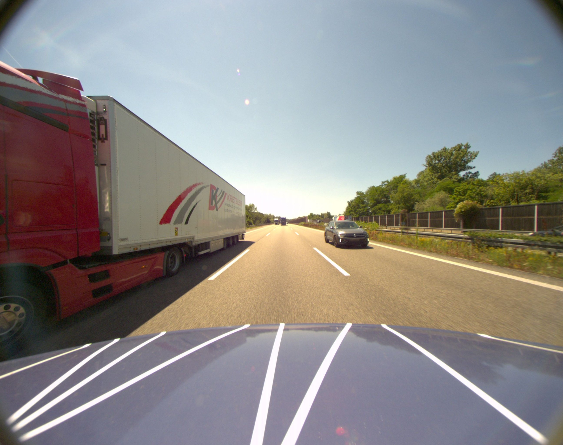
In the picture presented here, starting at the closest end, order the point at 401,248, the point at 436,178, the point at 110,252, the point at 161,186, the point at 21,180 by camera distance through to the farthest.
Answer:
the point at 21,180 < the point at 110,252 < the point at 161,186 < the point at 401,248 < the point at 436,178

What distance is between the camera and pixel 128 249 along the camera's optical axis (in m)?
4.16

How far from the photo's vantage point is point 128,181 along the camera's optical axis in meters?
4.20

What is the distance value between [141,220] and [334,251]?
846 centimetres

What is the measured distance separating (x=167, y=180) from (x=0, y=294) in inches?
151

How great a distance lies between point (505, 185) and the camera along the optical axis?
32636 millimetres

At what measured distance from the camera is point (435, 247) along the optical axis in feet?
34.1

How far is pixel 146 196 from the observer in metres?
4.74

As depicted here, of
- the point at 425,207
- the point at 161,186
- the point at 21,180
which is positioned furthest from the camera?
the point at 425,207

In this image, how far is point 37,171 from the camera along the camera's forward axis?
2.69 meters

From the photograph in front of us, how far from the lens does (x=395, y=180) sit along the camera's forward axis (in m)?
64.2

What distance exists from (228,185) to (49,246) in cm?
948

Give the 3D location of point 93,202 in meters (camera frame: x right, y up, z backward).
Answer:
(-3.31, 0.39, -3.45)

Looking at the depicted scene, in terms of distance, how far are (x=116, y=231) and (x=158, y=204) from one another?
1.41m

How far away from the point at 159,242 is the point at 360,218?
3016 inches

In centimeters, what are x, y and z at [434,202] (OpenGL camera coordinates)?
(3349, 486, -4364)

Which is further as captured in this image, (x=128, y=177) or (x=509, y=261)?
(x=509, y=261)

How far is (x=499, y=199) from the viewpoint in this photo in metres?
31.9

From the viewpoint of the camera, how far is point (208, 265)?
8.07m

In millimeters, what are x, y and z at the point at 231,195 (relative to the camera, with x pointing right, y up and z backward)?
(-3257, 1844, -12667)

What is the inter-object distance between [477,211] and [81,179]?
41898 mm

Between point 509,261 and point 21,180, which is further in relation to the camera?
point 509,261
